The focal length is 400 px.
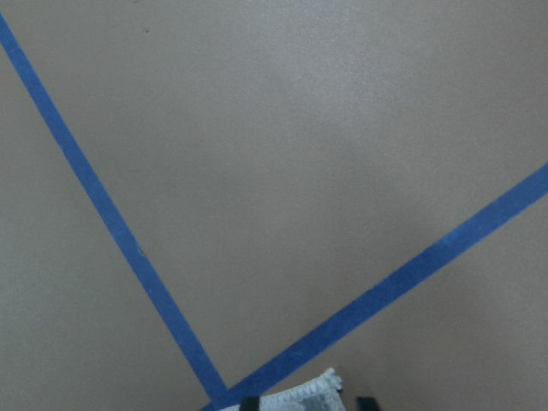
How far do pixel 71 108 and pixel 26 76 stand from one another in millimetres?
42

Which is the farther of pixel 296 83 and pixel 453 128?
pixel 296 83

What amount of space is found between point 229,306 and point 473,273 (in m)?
0.110

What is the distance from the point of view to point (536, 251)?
164 millimetres

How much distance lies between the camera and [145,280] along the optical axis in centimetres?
20.1

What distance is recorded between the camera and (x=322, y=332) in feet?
0.584

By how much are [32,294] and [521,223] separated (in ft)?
0.804

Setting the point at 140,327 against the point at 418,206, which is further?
the point at 140,327

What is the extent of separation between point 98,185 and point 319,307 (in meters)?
0.135

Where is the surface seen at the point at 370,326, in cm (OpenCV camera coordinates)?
(4.2, 5.4, 17.4)

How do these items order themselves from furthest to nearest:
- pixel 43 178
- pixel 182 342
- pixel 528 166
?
pixel 43 178, pixel 182 342, pixel 528 166

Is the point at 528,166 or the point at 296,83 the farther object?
the point at 296,83

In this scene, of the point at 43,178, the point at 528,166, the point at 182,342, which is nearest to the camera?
the point at 528,166

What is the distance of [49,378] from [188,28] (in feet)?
0.659

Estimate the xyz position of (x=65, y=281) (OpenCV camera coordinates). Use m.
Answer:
(-0.112, 0.042, 0.212)

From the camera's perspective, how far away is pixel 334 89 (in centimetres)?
19.3

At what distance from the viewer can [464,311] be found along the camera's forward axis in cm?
16.6

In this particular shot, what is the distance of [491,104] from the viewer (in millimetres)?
176

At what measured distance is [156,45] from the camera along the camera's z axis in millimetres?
220

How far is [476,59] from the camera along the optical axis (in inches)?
7.09

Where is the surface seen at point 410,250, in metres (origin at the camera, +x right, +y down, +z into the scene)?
(0.060, 0.021, 0.175)

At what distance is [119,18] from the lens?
22.8 cm

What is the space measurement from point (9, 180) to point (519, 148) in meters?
0.267
